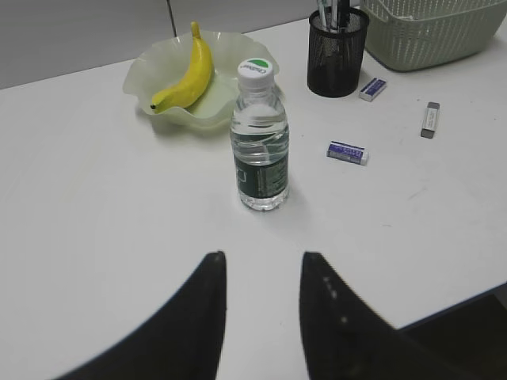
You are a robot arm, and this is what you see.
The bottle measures 0.058 m across.
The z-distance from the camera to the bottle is 0.365 m.
